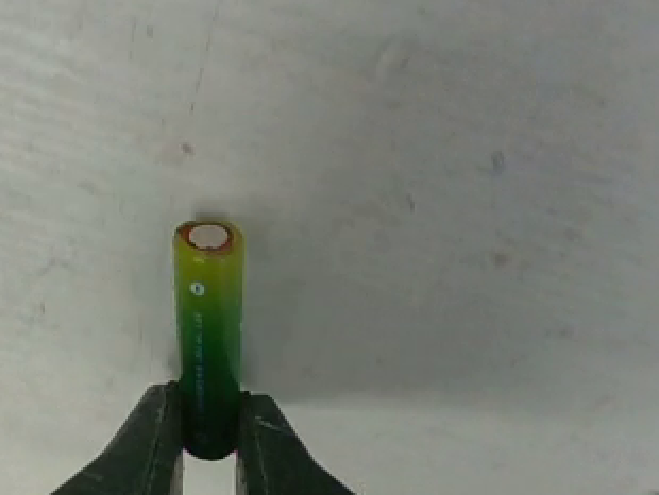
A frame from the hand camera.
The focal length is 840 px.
### Nearer to camera: point <137, 372>, or point <226, 177>? Tell me briefly.
Closer: point <226, 177>

### Nearer to camera: point <22, 260>, or point <479, 109>? Tell me briefly.
Closer: point <479, 109>

### Please tell me the depth of point <258, 245> as seen from the camera. In cm, please. Tell me briefly.
Around 12.8 cm.

### What's the straight distance from point <479, 109> over to point <22, 260>? In cm, please. Answer in a sentence.
I'd say 7.4 cm.

